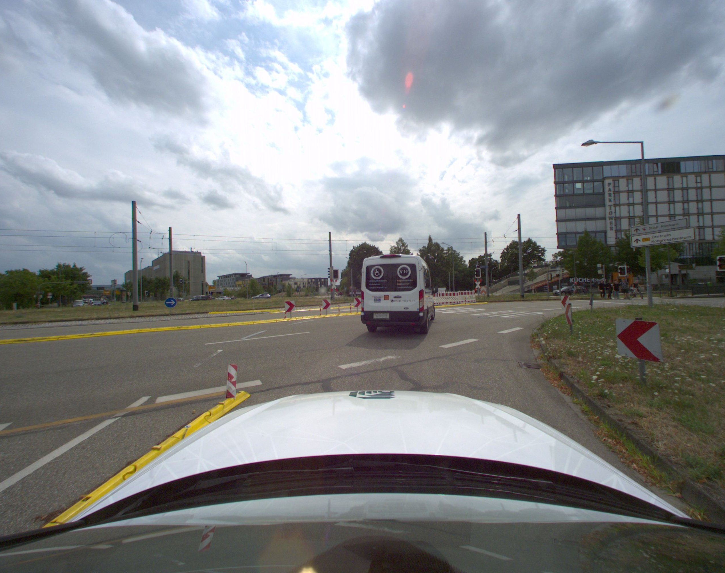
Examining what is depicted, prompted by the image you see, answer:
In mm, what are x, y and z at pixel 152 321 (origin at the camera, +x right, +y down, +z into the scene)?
(-10406, 1707, 13987)

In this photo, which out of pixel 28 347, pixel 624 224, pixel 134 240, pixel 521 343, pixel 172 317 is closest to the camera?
pixel 521 343

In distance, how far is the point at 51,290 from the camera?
220 feet

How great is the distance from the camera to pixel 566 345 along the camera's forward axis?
17.9ft

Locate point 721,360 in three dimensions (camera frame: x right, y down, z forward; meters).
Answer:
(6.09, 1.24, 4.57)

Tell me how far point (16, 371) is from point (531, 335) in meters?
11.9

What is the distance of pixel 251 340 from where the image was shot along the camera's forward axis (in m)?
8.17

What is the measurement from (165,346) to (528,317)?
1409 cm

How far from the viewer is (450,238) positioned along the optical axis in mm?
30541

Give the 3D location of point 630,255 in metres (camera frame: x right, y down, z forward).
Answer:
(48.02, -5.49, 48.59)

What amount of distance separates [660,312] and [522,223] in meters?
17.5

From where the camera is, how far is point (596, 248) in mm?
46153

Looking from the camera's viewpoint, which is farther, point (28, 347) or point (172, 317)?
point (172, 317)

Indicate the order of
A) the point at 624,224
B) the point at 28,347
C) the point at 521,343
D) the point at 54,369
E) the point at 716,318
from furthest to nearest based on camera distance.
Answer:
the point at 624,224 > the point at 716,318 > the point at 28,347 > the point at 521,343 > the point at 54,369

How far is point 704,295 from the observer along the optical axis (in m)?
25.0

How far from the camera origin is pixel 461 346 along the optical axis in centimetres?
690

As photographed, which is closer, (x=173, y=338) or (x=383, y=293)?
(x=383, y=293)

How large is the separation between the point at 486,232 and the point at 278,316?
31.1 meters

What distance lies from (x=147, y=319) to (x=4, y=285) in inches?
3119

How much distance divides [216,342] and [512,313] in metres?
14.1

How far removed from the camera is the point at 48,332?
1088 centimetres

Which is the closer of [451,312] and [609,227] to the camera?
[451,312]

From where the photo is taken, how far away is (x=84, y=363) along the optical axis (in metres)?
5.91
